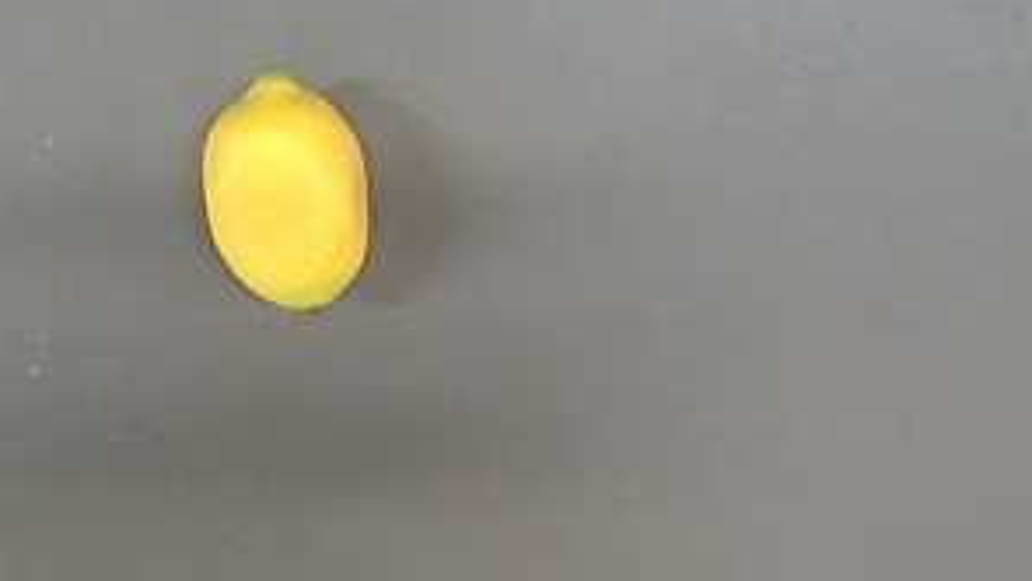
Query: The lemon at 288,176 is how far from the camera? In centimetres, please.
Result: Depth: 50.1 centimetres.
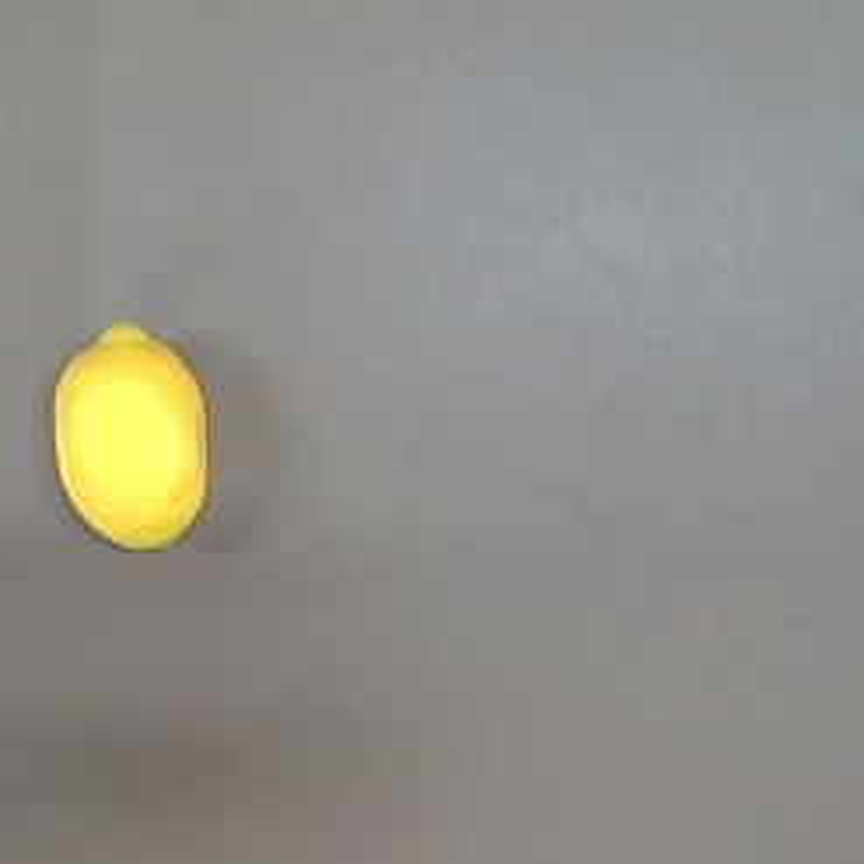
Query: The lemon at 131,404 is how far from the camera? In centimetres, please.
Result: Depth: 52.5 centimetres.
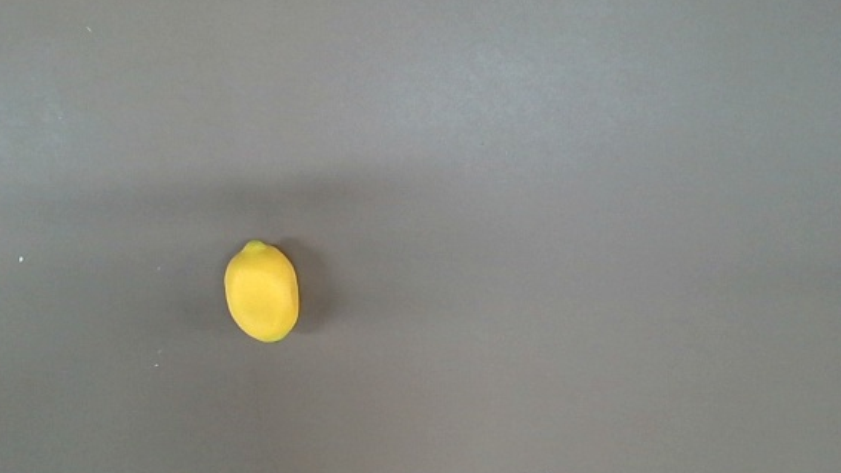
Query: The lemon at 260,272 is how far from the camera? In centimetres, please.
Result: Depth: 48.1 centimetres.
